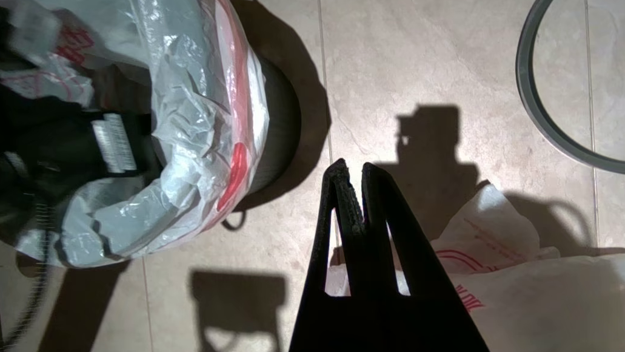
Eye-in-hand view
1. From where this photo was taken, how far away is the bin at pixel (282, 132) in inches? Answer in JSON.
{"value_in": 17.9}
2. Tell me the distance from the viewpoint to the surface at (91, 345). Give it in inches. Answer in JSON.
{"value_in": 24.6}
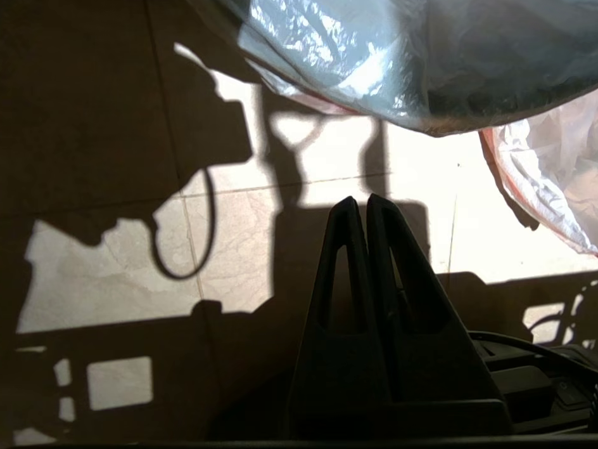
3. From where this photo was taken, how far away is the surface at (88, 44) in inches? Answer in JSON.
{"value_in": 14.3}
4. Tell me the distance from the viewpoint to the bin at pixel (491, 78). Give it in inches. Answer in JSON.
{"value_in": 5.3}
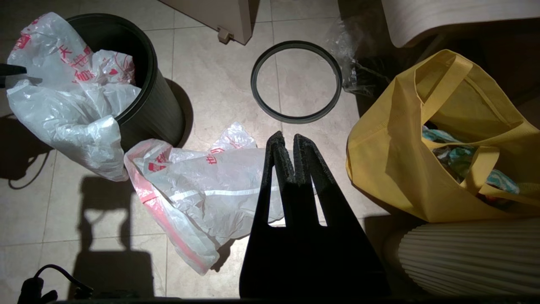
5. From where this photo was taken, how far away is the bin at pixel (152, 106) in inches? Answer in JSON.
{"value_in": 20.1}
6. Tell me the distance from the viewpoint to the new bag at pixel (203, 186). Give it in inches. Answer in JSON.
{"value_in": 20.0}
